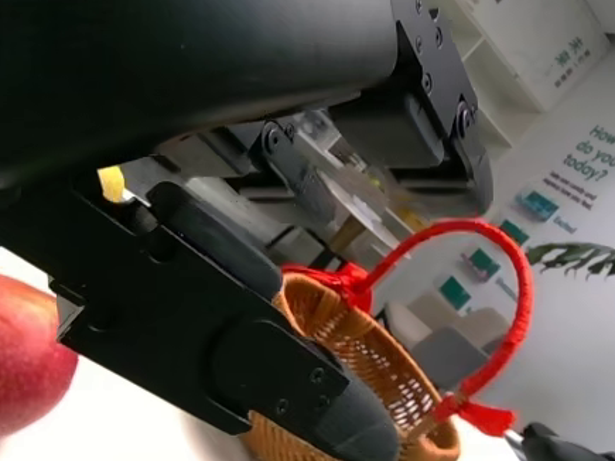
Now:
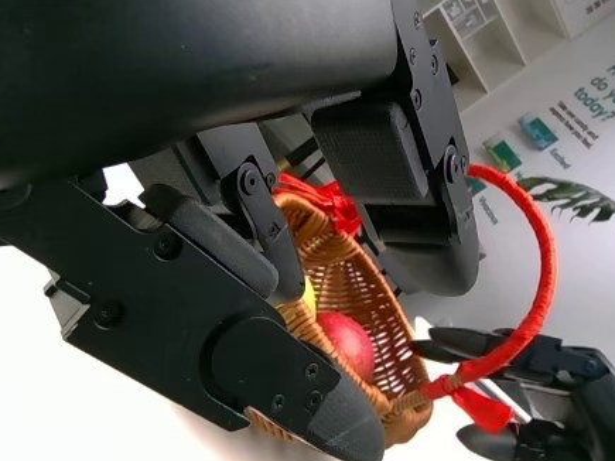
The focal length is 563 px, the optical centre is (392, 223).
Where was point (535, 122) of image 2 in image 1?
[532, 195]
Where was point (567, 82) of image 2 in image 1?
[554, 152]
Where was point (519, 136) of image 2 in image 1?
[520, 212]
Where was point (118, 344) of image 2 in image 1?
on the gripper
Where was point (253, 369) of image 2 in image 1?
on the gripper
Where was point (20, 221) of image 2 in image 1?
on the gripper
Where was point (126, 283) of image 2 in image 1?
on the gripper
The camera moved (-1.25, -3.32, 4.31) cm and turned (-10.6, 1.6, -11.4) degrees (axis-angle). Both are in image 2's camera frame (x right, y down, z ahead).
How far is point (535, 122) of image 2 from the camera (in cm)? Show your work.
In image 1: (532, 195)
Lens distortion: small
Corrected for the turn = (532, 195) rotated by (10.6, -1.6, 11.4) degrees = (532, 117)
Parallax in y = 117 - 122 = -5 px, too small to triangulate
Depth by eye ≈ 379.9 cm
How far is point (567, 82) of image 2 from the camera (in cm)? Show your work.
In image 1: (554, 152)
Lens distortion: small
Corrected for the turn = (554, 152) rotated by (10.6, -1.6, 11.4) degrees = (564, 78)
Parallax in y = 78 - 82 = -4 px, too small to triangulate
Depth by eye ≈ 381.7 cm
